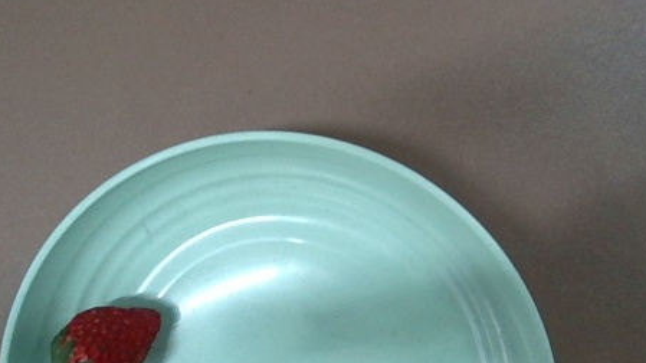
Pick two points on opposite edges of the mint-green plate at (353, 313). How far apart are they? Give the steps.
Physical size ~ 19.0 cm
Edge pixels: (3, 347), (548, 347)
Size in pixels = 548 - 3 = 545 px
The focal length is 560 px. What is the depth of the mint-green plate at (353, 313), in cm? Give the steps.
Distance from the camera = focal length * physical size / size in pixels = 560 * 19.0 / 545 = 19.5 cm
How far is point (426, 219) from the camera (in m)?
0.190
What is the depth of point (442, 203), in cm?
18.0
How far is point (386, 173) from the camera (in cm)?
18.3
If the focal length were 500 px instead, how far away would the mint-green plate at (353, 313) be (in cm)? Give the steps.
Distance from the camera = focal length * physical size / size in pixels = 500 * 19.0 / 545 = 17.4 cm
